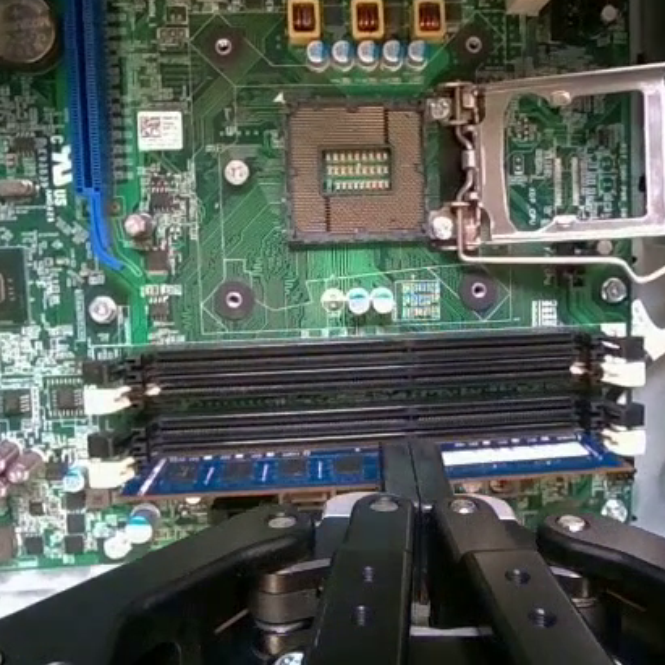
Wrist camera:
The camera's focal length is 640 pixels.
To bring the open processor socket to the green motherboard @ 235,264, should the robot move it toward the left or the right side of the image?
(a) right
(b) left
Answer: b
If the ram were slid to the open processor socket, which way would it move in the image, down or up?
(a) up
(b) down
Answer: a
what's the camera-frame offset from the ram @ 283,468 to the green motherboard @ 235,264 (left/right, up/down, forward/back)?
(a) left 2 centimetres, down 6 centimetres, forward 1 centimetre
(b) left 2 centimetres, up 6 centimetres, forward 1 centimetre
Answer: b
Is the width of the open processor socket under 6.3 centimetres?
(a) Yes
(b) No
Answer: a
